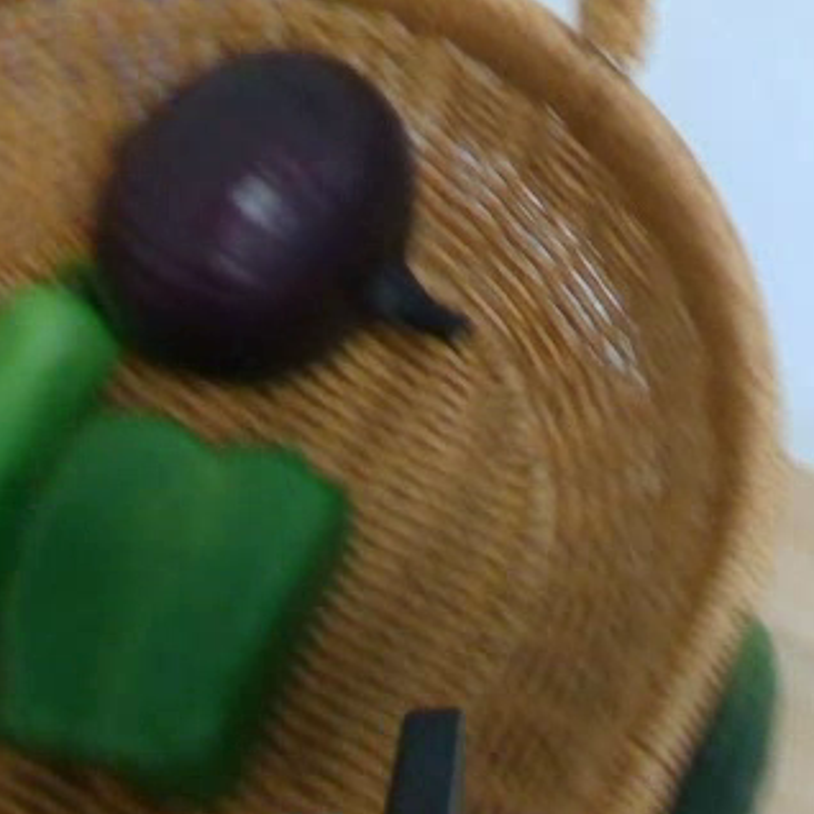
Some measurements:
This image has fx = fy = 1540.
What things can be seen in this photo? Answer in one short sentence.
A woven basket holds a red onion and a green bell pepper, with a dark gripper finger at the bottom edge and a dark green object outside the basket.
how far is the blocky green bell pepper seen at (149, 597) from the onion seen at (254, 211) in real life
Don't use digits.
Nine centimetres.
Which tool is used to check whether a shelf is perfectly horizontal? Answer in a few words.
A spirit level
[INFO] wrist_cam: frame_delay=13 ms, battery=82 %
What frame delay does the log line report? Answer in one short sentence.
The log line reports a frame delay of 13 ms.
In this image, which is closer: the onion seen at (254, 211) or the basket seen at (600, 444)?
The onion.
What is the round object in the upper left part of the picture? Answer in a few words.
A red onion
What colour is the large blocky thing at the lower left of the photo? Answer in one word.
Green
